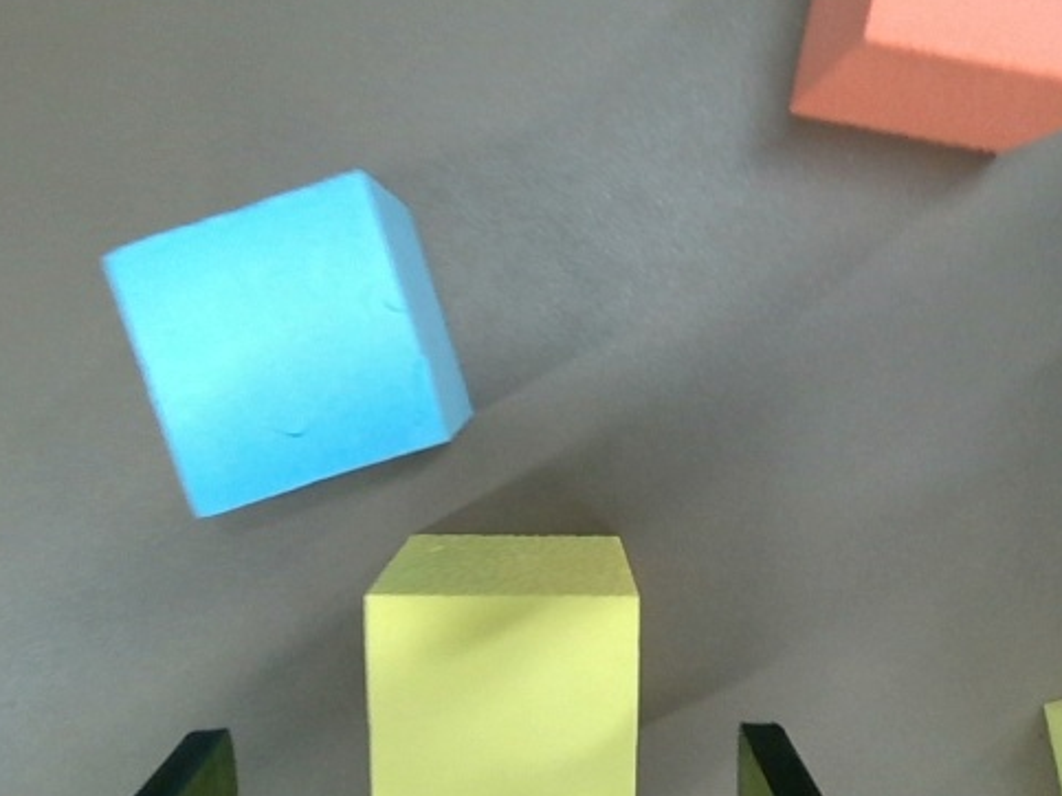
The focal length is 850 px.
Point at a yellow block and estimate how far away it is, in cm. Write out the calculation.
Position in the image: (500, 695)
Endpoints: (368, 699), (638, 699)
Span in pixels = 638 - 368 = 270 px
Actual span ≈ 6.0 cm
Depth = focal length × actual span / span in pixels = 850 × 6.0 / 270 = 18.9 cm
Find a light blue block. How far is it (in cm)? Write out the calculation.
Position in the image: (286, 341)
Endpoints: (246, 207), (334, 476)
Span in pixels = √((334 - 246)² + (476 - 207)²) = 283 px
Actual span ≈ 6.1 cm
Depth = focal length × actual span / span in pixels = 850 × 6.1 / 283 = 18.3 cm
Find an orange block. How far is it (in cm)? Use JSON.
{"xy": [1001, 14], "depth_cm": 16.9}
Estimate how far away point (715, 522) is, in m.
0.244
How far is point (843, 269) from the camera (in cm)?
23.6
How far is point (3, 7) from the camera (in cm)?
23.0
